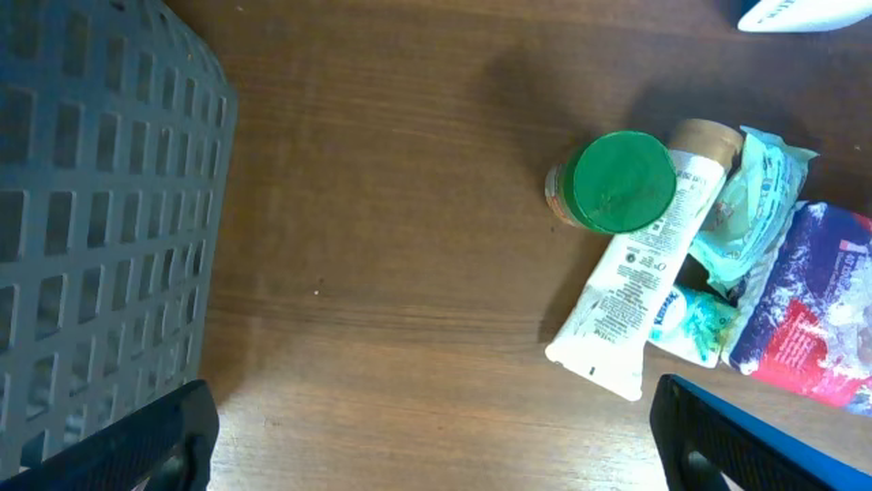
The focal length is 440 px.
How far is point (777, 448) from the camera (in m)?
0.07
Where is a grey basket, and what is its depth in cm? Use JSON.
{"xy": [119, 97], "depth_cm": 20.2}
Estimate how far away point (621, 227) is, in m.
0.28
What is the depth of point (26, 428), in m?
0.18
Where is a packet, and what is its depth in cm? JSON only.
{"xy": [758, 197], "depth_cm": 31.1}
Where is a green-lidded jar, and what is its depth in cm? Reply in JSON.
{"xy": [609, 190], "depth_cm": 27.8}
